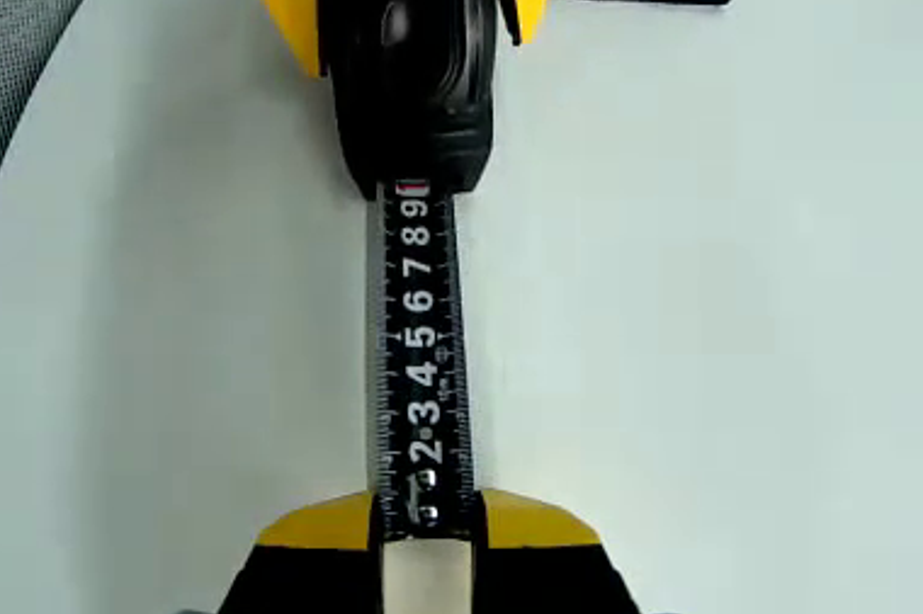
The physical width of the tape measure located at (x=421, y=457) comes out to 23 millimeters.
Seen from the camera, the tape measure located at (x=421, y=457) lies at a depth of 117 millimeters.
